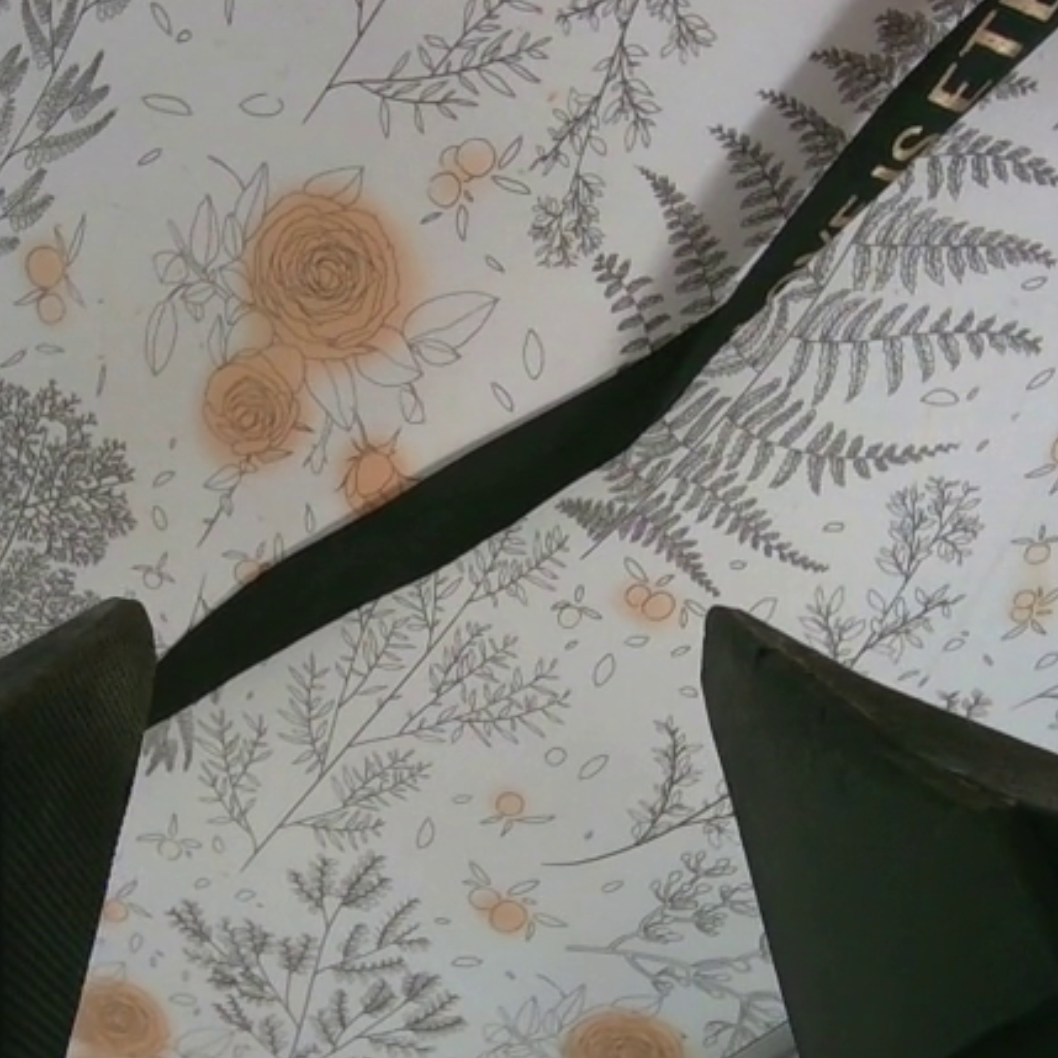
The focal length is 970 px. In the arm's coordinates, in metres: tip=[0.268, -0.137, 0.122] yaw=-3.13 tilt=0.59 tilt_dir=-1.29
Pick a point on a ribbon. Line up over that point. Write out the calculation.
Ribbon: at (499, 464)
Going straight down, the gripper lands at: (502, 447)
Offset right in the picture ≈ 0.000 m
Offset up in the picture ≈ -0.005 m
Picture right, in the arm's axes = (cos(yaw), sin(yaw)) = (cos(-3.13), sin(-3.13)) = (-1.000, -0.012)
Picture up, in the arm's axes = (-sin(yaw), cos(yaw)) = (0.012, -1.000)
Move = offset right · picture right + offset up · picture up = 0.000 · (-1.000, -0.012) + (-0.005) · (0.012, -1.000) = (0.000, 0.005) m
New position = tip + move = (0.268, -0.137) + (0.000, 0.005) = (0.268, -0.132) m
Distance to move = √(0.000² + 0.005²) = 0.005 m
Lined up already (within 0.02 m)? 0.005 < 0.02, so yes
